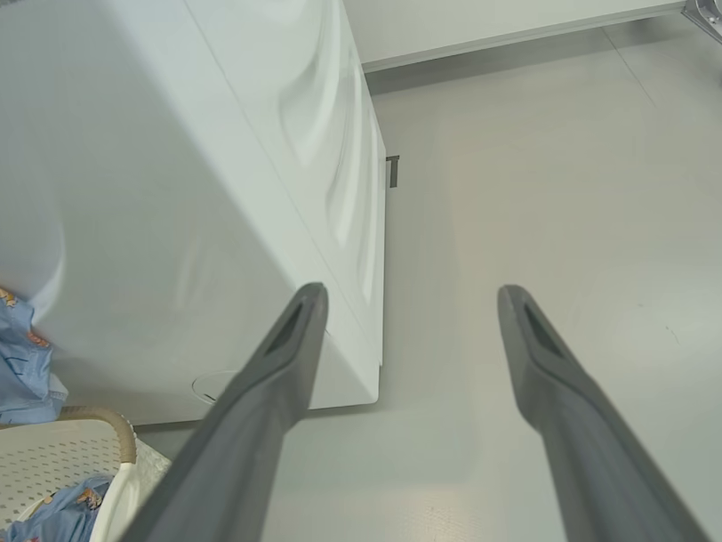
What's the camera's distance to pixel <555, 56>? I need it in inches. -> 31.6 in
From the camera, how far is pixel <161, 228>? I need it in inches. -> 9.7 in
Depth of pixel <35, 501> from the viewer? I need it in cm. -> 48.4 cm
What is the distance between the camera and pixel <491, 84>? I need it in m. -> 0.797 m
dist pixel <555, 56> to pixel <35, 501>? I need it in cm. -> 102.5 cm
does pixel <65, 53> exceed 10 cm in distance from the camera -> Yes
